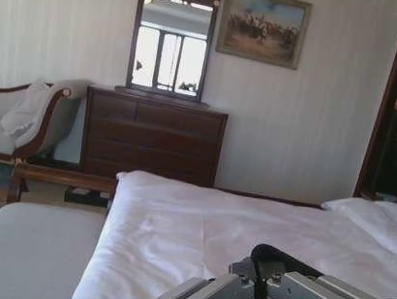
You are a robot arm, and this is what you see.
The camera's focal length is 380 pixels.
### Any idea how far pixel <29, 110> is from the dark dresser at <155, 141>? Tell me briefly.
approx 1.01 m

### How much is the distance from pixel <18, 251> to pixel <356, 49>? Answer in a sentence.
I get 3.44 m.

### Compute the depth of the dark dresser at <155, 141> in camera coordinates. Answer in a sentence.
The dark dresser at <155, 141> sits about 3.27 m away.

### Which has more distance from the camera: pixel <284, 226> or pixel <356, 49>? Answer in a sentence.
I'd go with pixel <356, 49>.

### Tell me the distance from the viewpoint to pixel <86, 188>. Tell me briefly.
Roughly 1.80 m from the viewpoint.

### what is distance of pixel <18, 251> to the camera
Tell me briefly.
1.31 m, roughly.

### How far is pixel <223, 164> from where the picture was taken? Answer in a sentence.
The depth is 3.83 m.

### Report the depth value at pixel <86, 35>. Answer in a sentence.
That's 3.57 m.

